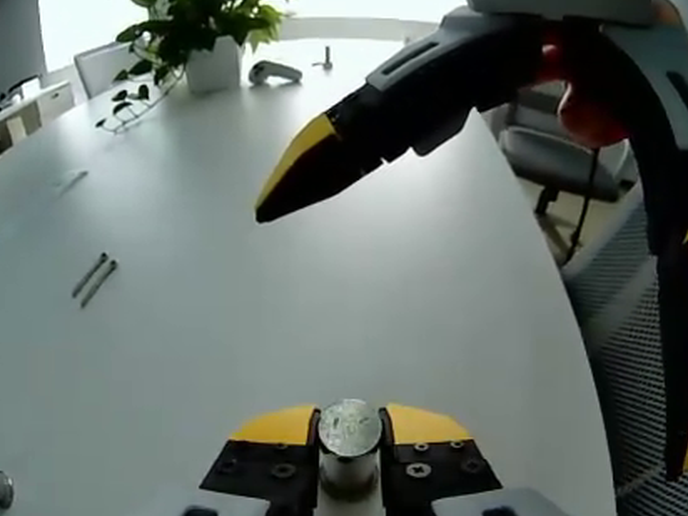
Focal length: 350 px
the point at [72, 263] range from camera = 25 centimetres
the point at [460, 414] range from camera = 16 centimetres
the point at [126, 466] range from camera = 13 centimetres
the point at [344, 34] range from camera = 200 centimetres
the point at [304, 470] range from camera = 7 centimetres
